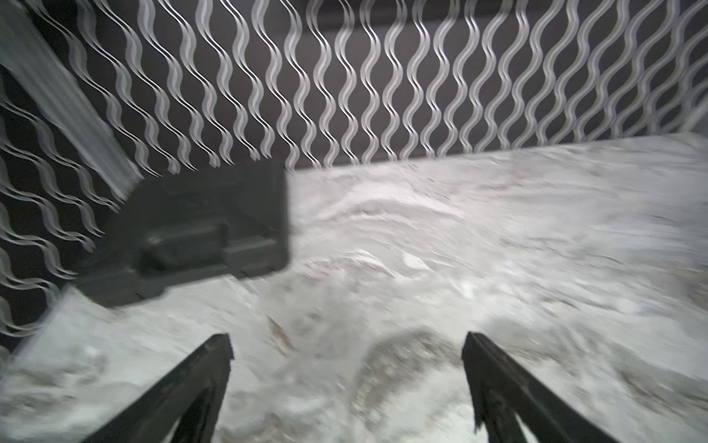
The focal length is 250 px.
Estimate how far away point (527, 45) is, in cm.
39.2
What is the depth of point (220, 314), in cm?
30.4
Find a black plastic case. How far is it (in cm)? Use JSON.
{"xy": [197, 225], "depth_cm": 32.8}
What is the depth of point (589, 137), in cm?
49.9
